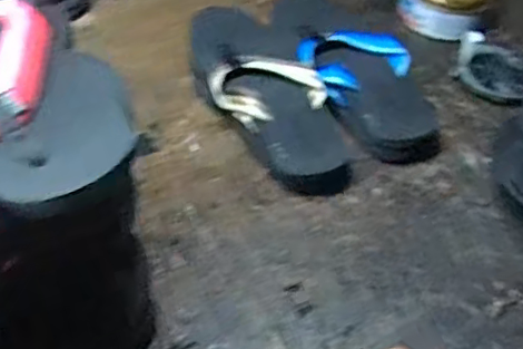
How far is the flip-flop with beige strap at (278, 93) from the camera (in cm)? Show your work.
Endpoints: (195, 13), (347, 185)
Physical size ≈ 23.5 cm
Size in the image = √((347 − 195)² + (185 − 13)²) = 230 px
Focal length ≈ 680 px
Distance = focal length × physical size ÷ size in the image = 680 × 23.5 ÷ 230 = 69.5 cm
